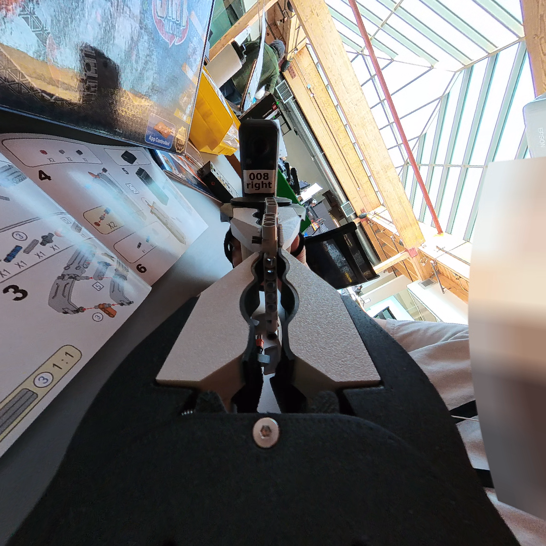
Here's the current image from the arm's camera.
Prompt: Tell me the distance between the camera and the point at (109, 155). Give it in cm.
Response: about 22.3 centimeters

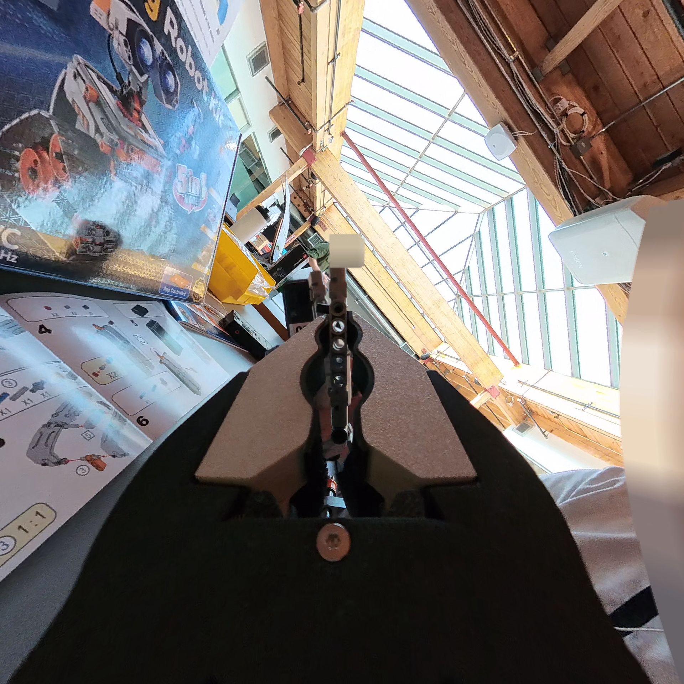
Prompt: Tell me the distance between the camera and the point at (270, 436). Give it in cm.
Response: about 7.4 centimeters

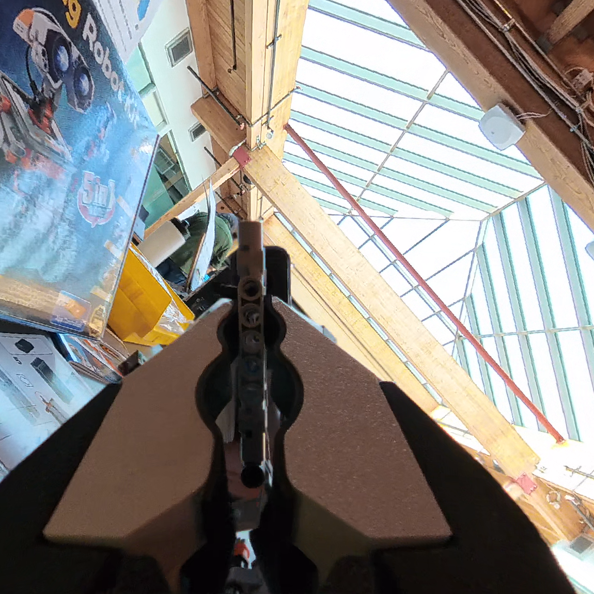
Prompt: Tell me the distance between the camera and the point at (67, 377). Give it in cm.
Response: about 33.7 centimeters

